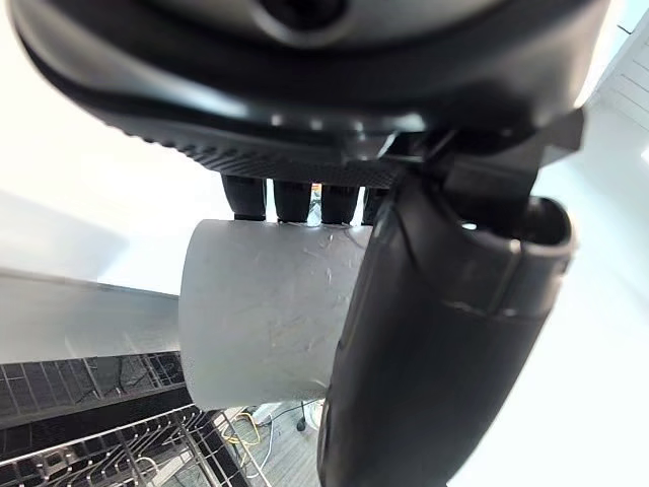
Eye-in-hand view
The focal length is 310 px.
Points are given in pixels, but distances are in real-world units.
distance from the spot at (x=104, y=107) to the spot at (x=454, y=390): 83 mm
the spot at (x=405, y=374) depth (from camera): 65 mm
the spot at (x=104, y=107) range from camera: 51 mm
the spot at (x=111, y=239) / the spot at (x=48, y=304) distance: 36 mm
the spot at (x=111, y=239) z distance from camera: 141 mm
